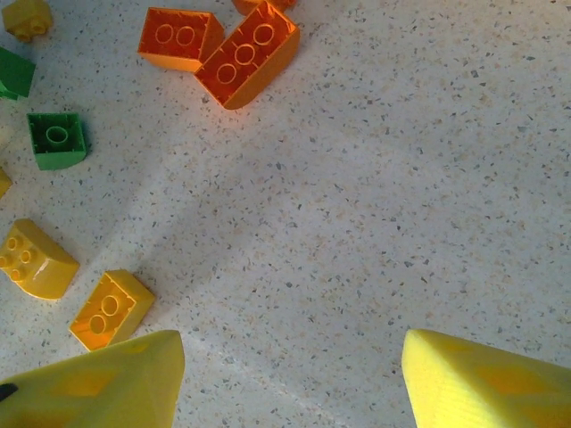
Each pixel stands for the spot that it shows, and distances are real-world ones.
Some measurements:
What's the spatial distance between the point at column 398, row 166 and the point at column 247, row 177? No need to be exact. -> Around 9 cm.
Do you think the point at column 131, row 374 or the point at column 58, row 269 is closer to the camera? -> the point at column 131, row 374
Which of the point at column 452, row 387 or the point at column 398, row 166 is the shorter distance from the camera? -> The point at column 452, row 387 is closer.
